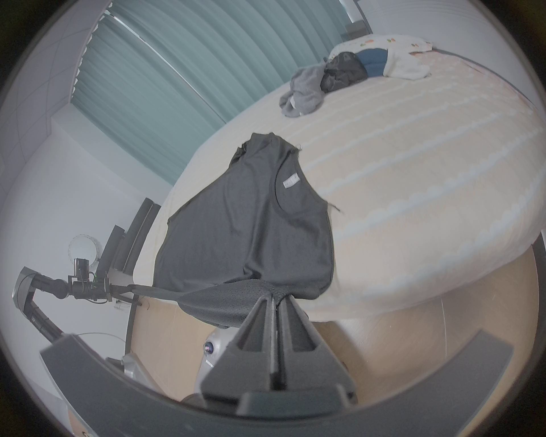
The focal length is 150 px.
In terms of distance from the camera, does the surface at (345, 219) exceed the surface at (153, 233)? No
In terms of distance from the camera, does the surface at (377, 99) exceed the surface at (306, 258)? Yes
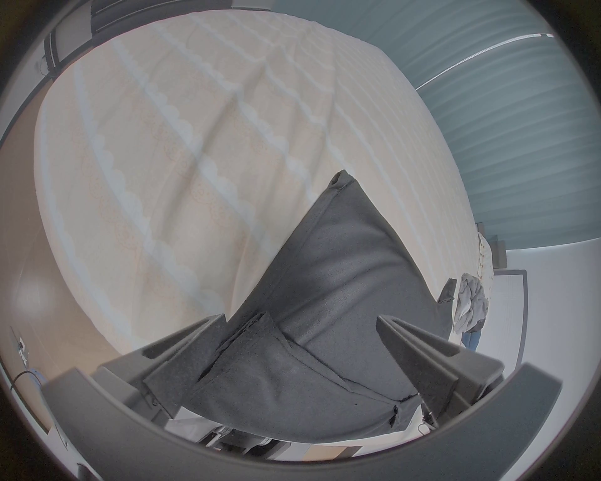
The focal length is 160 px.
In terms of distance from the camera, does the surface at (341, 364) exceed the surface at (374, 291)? No
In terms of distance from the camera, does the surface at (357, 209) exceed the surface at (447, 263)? No
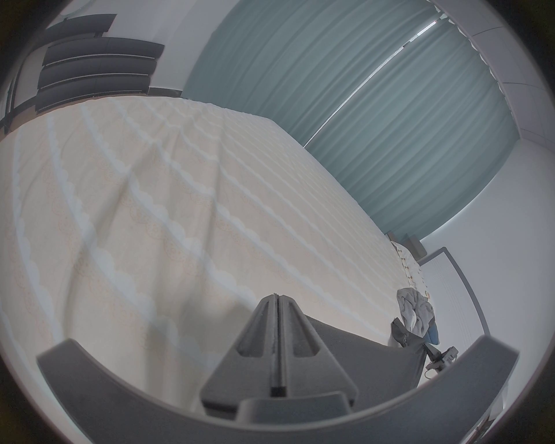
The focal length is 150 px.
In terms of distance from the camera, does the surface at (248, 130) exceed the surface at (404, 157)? No
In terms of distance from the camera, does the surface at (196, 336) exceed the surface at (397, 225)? No
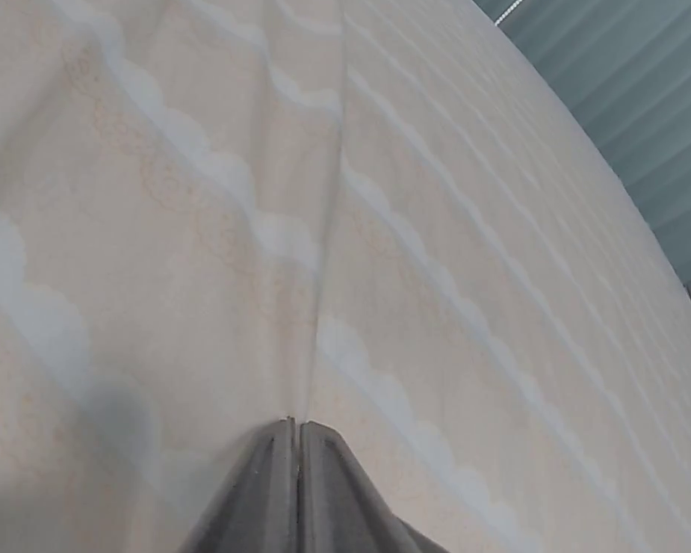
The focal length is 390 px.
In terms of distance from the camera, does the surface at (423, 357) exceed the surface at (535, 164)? No
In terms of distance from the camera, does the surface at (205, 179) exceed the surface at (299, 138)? No
